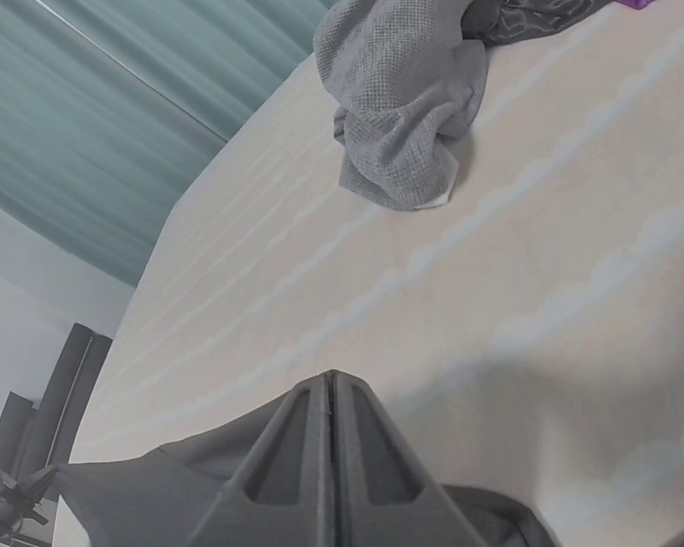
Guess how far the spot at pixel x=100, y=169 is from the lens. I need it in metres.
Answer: 1.498 m
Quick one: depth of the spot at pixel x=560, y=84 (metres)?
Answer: 0.174 m
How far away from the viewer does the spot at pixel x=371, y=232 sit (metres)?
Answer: 0.254 m
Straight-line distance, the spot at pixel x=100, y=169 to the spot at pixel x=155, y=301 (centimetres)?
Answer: 141.0 cm
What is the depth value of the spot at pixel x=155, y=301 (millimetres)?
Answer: 695 mm
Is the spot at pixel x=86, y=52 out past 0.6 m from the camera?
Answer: Yes
